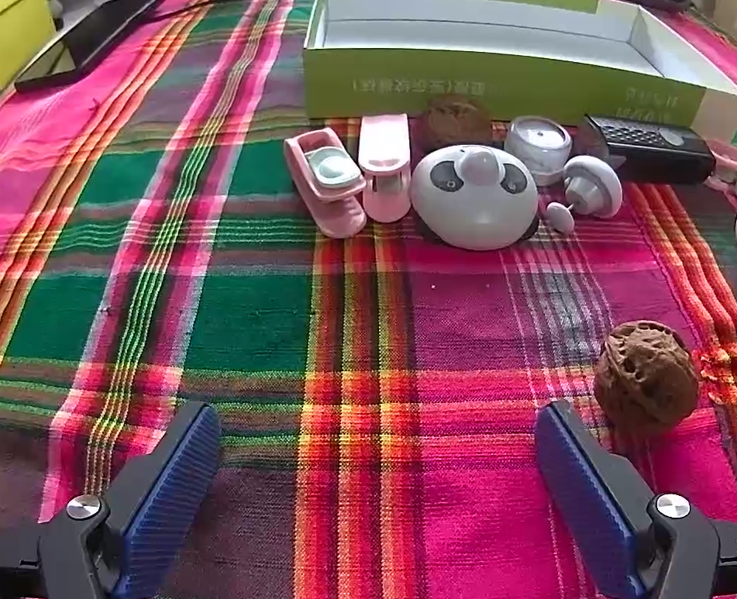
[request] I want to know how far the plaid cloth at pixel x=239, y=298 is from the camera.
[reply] Its depth is about 14.9 cm.
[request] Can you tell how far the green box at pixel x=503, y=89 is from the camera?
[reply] About 19.5 cm from the camera.
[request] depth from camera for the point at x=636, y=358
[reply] It's about 10.6 cm away.
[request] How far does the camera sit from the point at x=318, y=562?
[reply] 10.0 cm, roughly.
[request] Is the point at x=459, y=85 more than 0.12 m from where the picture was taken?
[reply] yes
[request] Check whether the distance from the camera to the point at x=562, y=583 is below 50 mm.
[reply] no
